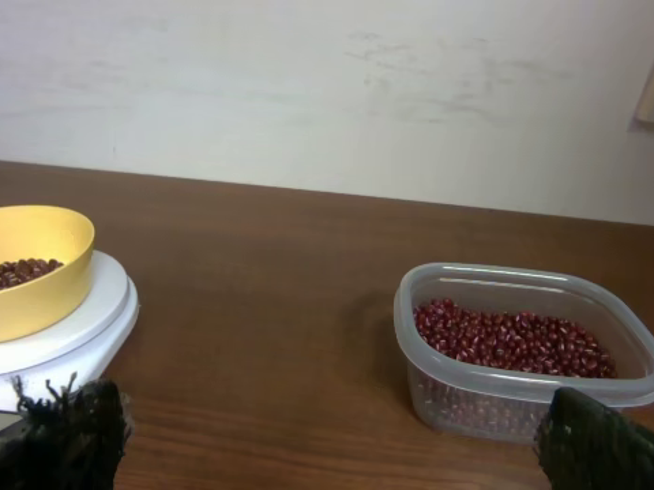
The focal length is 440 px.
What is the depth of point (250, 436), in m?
0.279
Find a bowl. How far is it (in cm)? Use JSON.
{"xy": [0, 312], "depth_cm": 25.9}
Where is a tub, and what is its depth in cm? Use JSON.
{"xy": [526, 400], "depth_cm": 23.7}
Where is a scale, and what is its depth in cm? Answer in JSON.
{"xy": [78, 334], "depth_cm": 29.5}
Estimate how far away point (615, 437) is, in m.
0.072
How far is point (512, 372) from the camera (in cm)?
23.9
